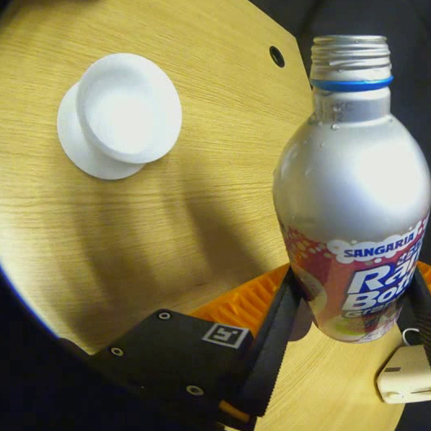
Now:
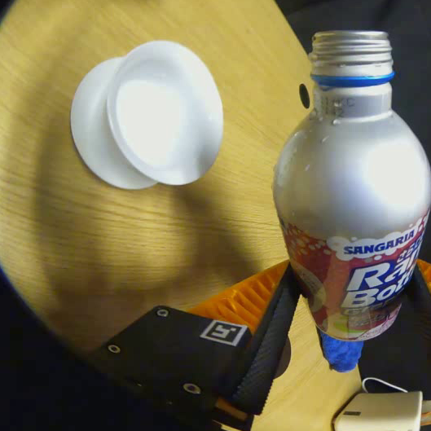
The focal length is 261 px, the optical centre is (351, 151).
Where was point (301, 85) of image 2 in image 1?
[271, 47]
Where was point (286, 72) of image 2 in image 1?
[251, 41]
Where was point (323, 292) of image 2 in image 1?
on the gripper
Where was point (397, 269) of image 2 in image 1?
on the gripper
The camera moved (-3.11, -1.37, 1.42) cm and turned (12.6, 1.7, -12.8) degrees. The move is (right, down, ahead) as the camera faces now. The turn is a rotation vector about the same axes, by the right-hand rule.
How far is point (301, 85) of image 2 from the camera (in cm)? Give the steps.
In image 1: (271, 47)
Lens distortion: too large to triangulate
Depth ≈ 52.4 cm
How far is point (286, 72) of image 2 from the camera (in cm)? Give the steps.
In image 1: (251, 41)
Lens distortion: too large to triangulate
Depth ≈ 46.6 cm
